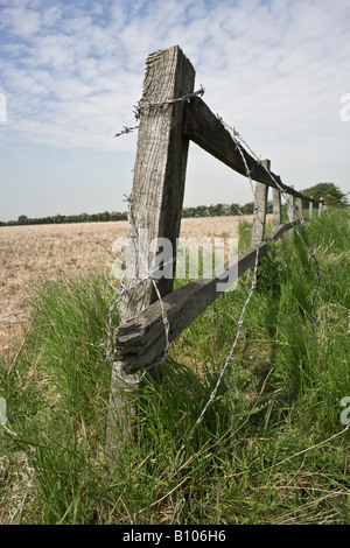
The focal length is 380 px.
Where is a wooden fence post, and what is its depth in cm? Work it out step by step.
Pixel: (152, 206)
Opposite edges: (113, 455), (176, 46)
Size in the image = √((176 − 113)² + (455 − 46)²) = 414 px
Actual size ≈ 115.0 cm
Depth = focal length × actual size / size in the image = 380 × 115.0 / 414 = 105.6 cm
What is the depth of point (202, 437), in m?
1.140
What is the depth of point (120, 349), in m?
0.882
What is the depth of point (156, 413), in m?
1.087
